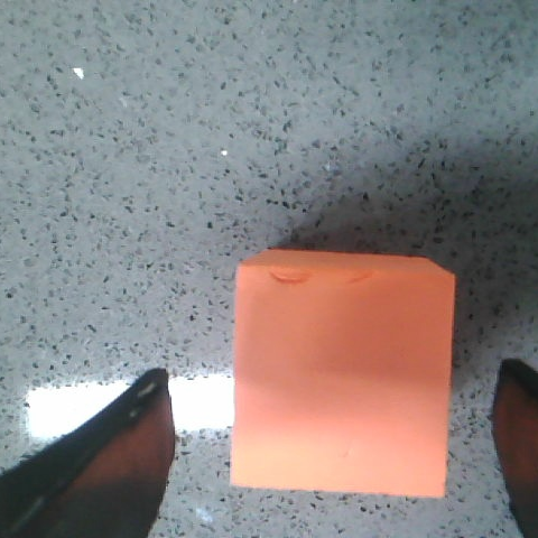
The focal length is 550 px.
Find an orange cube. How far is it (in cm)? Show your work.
Position in the image: (342, 339)
Endpoints: (234, 367), (449, 377)
Apparent size = √((449 - 234)² + (377 - 367)²) = 215 px
Actual size ≈ 5.9 cm
Depth = focal length · actual size / apparent size = 550 · 5.9 / 215 = 15.1 cm
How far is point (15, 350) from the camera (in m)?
0.21
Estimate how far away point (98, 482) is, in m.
0.08
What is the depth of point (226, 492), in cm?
21.6
